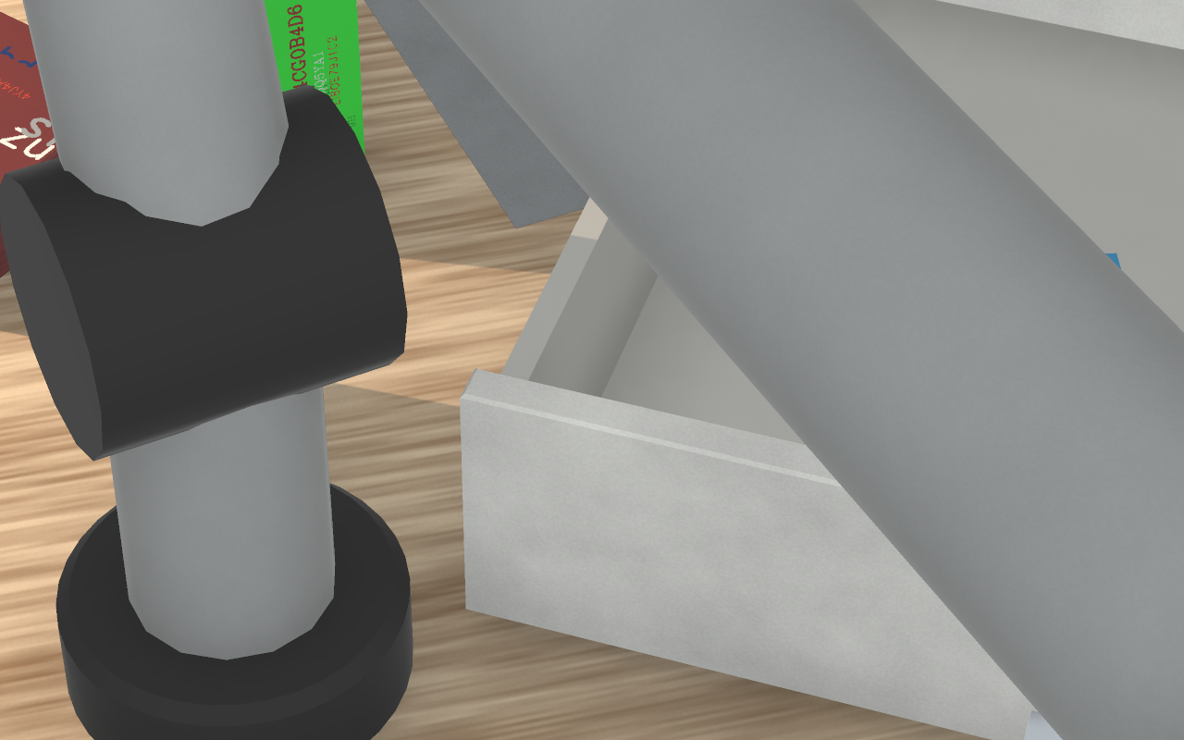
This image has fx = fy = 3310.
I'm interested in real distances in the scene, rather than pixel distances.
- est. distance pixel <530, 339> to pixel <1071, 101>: 26.8 cm
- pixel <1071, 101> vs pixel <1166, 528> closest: pixel <1166, 528>
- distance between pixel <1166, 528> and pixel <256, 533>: 41.4 cm
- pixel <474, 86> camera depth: 111.9 cm
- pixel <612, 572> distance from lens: 90.5 cm
